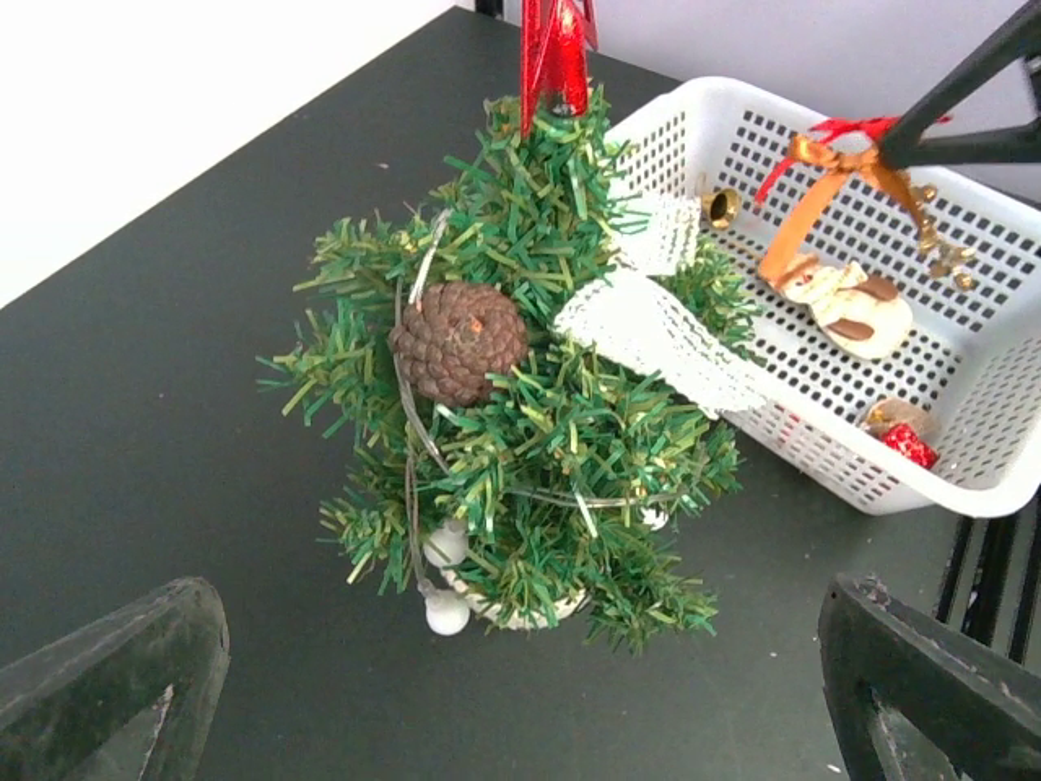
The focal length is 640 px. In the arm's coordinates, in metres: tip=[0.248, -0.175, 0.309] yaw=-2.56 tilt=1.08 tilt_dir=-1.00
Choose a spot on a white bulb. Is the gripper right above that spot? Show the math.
White bulb: pixel (446, 609)
Spot straight below the gripper: below the picture
Error right in the picture ≈ -0.027 m
Error up in the picture ≈ 0.042 m
Picture right, in the arm's axes = (cos(yaw), sin(yaw)) = (cos(-2.56), sin(-2.56)) = (-0.836, -0.549)
Picture up, in the arm's axes = (-sin(yaw), cos(yaw)) = (0.549, -0.836)
Move = error right × picture right + error up × picture up = -0.027 × (-0.836, -0.549) + 0.042 × (0.549, -0.836) = (0.046, -0.020) m
New position = tip + move = (0.248, -0.175) + (0.046, -0.020) = (0.294, -0.195) m
Length of the move = √(0.046² + (-0.020)²) = 0.050 m
Lined up (within 0.02 m)? 0.050 ≥ 0.02, so no
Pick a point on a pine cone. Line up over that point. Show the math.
Pine cone: pixel (464, 334)
Spot straight below the gripper: below the picture
Error right in the picture ≈ -0.019 m
Error up in the picture ≈ 0.091 m
Picture right, in the arm's axes = (cos(yaw), sin(yaw)) = (cos(-2.56), sin(-2.56)) = (-0.836, -0.549)
Picture up, in the arm's axes = (-sin(yaw), cos(yaw)) = (0.549, -0.836)
Move = error right × picture right + error up × picture up = -0.019 × (-0.836, -0.549) + 0.091 × (0.549, -0.836) = (0.066, -0.066) m
New position = tip + move = (0.248, -0.175) + (0.066, -0.066) = (0.314, -0.241) m
Length of the move = √(0.066² + (-0.066)²) = 0.093 m
Lined up before the move (within 0.02 m)? 0.093 ≥ 0.02, so no
